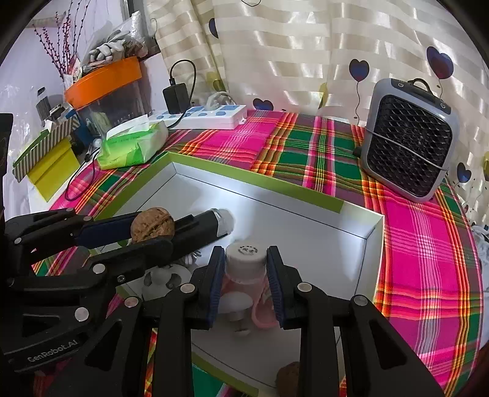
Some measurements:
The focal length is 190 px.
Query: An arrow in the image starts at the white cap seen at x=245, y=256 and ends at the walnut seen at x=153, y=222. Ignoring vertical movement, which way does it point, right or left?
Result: left
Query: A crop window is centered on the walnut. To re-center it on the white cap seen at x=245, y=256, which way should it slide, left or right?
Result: right
